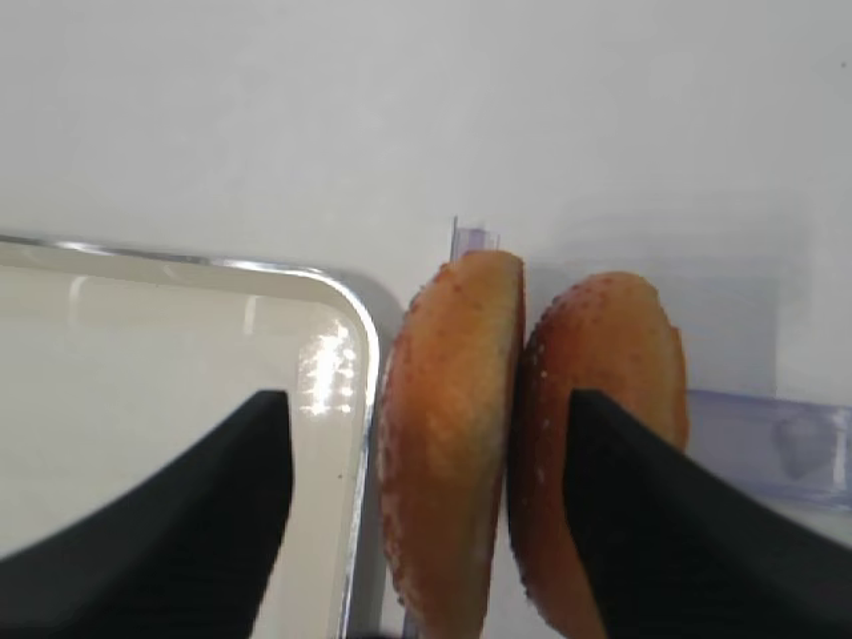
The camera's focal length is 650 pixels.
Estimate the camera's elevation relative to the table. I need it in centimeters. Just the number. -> 23.4
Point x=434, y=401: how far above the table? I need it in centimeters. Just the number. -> 11.0
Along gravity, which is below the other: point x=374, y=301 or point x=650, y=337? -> point x=374, y=301
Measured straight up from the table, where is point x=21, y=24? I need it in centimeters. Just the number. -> 0.0
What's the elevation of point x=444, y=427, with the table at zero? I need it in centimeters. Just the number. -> 11.2
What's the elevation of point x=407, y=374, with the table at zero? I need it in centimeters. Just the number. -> 10.3
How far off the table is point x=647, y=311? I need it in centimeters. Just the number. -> 8.1
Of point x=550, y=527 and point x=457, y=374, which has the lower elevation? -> point x=550, y=527
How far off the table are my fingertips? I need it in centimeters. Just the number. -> 11.1
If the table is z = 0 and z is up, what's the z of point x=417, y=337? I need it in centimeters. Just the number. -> 10.0
